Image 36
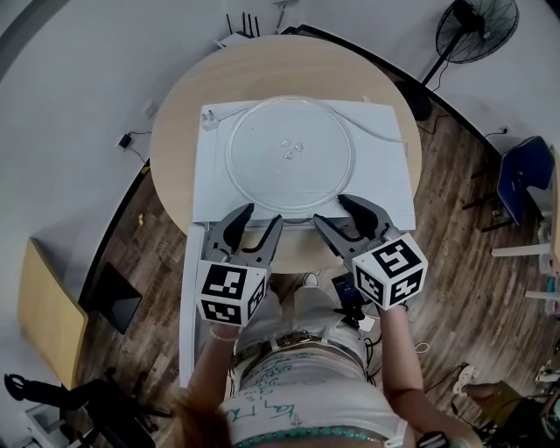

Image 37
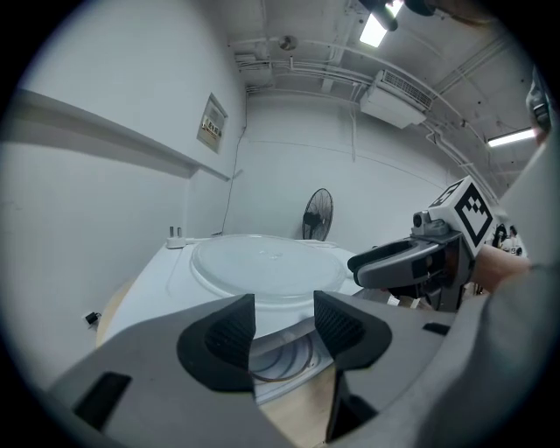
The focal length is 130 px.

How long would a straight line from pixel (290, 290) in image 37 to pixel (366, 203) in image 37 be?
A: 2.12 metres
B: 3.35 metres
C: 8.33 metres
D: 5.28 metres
A: 2.12 metres
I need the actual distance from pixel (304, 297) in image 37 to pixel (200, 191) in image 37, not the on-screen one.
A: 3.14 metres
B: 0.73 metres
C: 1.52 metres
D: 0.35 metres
C: 1.52 metres
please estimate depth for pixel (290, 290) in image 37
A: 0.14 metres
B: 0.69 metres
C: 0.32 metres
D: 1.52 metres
A: 0.14 metres
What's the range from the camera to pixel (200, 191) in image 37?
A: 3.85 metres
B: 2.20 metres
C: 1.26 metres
C: 1.26 metres
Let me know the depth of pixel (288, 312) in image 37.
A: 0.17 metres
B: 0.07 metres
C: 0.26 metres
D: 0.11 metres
D: 0.11 metres
